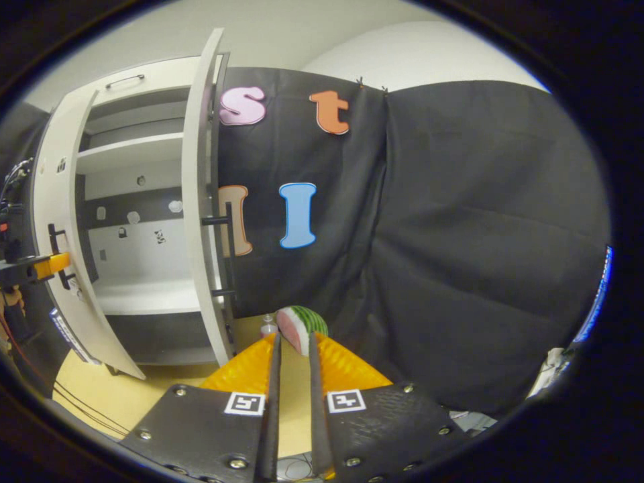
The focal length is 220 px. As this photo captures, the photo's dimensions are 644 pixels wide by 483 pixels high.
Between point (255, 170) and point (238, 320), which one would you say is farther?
point (238, 320)

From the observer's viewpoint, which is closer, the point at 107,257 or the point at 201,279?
the point at 201,279

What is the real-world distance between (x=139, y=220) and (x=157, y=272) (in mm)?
154

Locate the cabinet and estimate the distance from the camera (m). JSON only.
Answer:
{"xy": [136, 221], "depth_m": 0.368}

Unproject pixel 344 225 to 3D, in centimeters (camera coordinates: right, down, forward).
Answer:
(7.2, -5.8, 67.7)

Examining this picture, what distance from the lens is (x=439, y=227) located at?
0.538 meters

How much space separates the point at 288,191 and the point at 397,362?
850mm

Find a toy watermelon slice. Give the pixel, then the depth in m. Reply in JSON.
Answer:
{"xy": [304, 325], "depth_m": 0.508}

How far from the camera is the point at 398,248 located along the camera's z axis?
665 mm

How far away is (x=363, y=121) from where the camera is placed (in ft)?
2.012

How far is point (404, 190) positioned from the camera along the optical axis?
0.629 m

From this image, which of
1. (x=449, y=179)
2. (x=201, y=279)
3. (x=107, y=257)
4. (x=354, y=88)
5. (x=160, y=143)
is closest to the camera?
(x=201, y=279)

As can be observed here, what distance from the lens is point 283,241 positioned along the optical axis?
633 millimetres

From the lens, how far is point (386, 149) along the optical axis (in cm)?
65.8

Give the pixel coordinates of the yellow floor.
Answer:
(129, 396)

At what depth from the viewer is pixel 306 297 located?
0.734 m

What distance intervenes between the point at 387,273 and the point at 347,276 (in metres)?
0.145

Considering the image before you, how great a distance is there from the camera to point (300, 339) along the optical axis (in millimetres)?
493

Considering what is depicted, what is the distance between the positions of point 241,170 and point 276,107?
0.819 feet

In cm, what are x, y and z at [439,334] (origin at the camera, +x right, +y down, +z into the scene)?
(37.5, 31.5, 53.9)
